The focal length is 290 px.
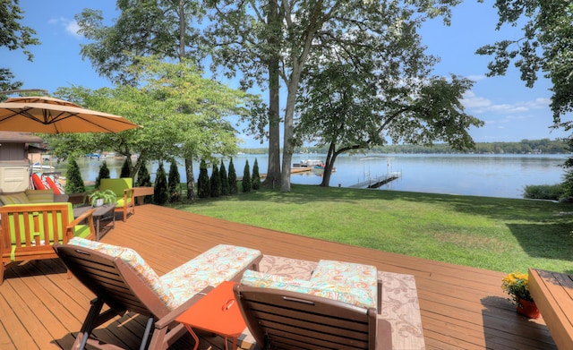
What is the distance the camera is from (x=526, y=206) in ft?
32.3

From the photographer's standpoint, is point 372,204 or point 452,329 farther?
point 372,204

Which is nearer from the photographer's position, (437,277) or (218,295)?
(218,295)

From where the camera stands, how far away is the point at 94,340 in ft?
6.58

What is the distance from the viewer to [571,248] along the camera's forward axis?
5.27m

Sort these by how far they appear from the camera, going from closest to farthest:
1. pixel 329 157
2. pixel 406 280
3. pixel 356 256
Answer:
1. pixel 406 280
2. pixel 356 256
3. pixel 329 157

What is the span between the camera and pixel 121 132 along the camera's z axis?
786 centimetres

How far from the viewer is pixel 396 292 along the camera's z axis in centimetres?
310

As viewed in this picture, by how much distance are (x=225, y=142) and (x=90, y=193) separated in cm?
435

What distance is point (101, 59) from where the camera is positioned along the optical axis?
14.6 m

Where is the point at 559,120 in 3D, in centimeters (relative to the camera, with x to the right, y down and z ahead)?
(1058, -212, 1132)

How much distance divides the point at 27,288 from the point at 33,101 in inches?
115

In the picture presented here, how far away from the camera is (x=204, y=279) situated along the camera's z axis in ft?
8.13

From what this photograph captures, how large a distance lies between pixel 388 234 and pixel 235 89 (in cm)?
785

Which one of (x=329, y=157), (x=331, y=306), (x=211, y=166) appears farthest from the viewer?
(x=329, y=157)

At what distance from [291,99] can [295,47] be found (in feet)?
7.35

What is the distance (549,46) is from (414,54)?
5413 mm

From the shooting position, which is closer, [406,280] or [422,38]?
[406,280]

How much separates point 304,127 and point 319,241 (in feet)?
37.2

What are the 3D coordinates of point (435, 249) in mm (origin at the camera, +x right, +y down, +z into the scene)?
(2602, 1297, 5094)

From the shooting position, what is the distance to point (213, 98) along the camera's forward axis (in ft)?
33.4

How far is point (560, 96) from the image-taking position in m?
10.6

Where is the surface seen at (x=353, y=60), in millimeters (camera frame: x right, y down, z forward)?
(3616, -6213, 15820)
